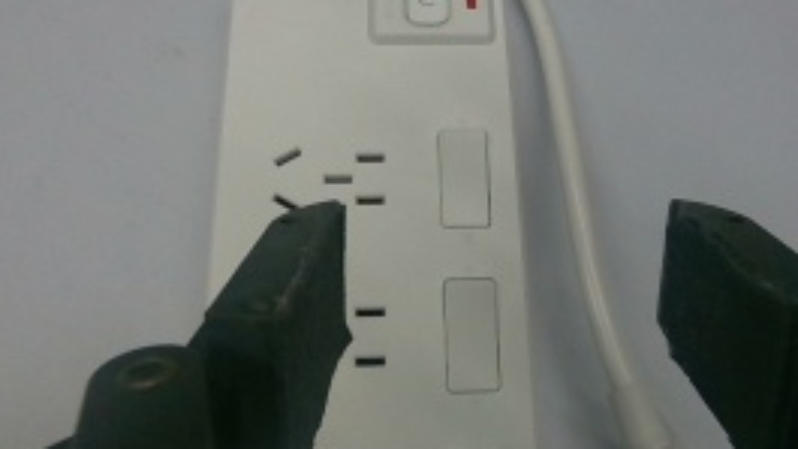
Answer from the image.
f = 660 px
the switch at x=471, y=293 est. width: 1.3 cm
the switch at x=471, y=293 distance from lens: 17.5 cm
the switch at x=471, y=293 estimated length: 2.9 cm
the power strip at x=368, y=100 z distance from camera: 19.2 cm
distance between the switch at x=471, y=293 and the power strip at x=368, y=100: 6.4 cm
